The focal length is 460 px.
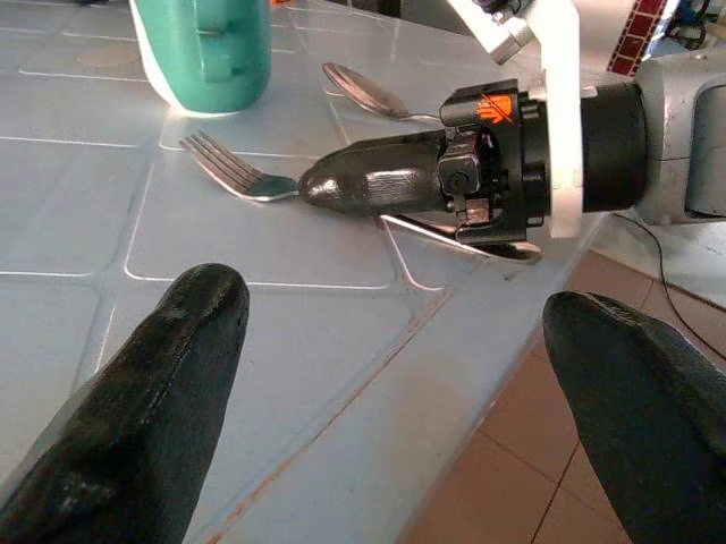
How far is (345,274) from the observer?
18.6 cm

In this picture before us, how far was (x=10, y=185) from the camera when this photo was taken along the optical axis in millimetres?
218

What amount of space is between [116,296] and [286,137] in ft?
0.492

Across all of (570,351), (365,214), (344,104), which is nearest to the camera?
(570,351)

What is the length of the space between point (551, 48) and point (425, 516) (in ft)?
0.482

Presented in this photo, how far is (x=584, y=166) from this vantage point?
0.156 m

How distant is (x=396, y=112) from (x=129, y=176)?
0.170 meters

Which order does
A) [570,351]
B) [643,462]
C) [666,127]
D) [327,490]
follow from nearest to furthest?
1. [643,462]
2. [570,351]
3. [327,490]
4. [666,127]

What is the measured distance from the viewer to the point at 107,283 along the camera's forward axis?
0.558 feet

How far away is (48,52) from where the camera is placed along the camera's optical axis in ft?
1.212

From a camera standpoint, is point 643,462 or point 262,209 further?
point 262,209

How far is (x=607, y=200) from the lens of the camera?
162 millimetres

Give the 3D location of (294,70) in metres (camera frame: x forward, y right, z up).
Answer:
(0.386, -0.062, 0.169)

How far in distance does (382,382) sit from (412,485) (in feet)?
0.108

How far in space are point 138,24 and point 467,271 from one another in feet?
0.724

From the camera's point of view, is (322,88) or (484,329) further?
(322,88)

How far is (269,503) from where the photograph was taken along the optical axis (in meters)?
0.116

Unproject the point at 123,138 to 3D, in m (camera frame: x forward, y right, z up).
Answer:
(0.261, -0.140, 0.076)

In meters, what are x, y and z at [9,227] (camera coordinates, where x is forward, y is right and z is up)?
(0.193, -0.151, 0.019)

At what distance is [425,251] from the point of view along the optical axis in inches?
7.96

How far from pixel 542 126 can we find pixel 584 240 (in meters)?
0.088

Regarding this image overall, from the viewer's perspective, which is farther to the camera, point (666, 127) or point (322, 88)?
point (322, 88)

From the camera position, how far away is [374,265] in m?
0.192
